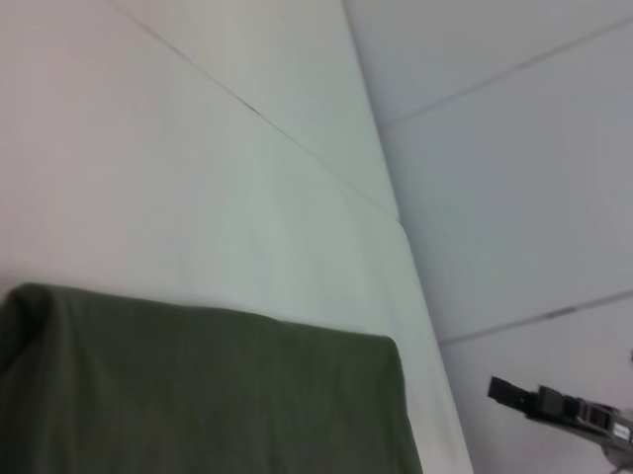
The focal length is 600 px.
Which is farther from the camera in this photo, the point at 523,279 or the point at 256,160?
the point at 523,279

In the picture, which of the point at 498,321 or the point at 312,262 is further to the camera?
the point at 498,321

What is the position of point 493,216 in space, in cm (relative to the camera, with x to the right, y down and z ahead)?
(28.6, -3.8, 94.7)

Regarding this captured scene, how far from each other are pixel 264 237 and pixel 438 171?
1.848 feet

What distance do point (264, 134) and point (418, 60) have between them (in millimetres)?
556

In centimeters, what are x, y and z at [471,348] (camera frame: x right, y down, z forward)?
(24.6, 16.5, 92.6)

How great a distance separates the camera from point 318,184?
0.68 meters

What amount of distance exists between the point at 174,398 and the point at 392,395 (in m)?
0.33

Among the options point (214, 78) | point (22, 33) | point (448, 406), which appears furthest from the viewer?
point (448, 406)

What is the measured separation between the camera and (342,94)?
0.91 m

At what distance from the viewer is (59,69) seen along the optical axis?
34.6 centimetres

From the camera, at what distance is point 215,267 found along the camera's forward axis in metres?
0.42

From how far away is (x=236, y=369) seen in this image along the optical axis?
0.37m

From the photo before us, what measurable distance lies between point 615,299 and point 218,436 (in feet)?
2.32

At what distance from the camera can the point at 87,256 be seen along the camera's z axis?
314 millimetres

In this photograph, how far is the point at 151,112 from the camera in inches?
16.38

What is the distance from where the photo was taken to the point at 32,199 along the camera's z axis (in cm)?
29.4

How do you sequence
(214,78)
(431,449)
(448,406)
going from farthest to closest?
(448,406) > (431,449) > (214,78)

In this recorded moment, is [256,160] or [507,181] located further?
[507,181]

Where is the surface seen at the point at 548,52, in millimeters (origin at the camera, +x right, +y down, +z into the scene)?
(371, -294, 950)

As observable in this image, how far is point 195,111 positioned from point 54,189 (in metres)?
0.18

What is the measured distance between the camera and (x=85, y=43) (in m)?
0.38

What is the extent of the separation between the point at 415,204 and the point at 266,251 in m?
0.55
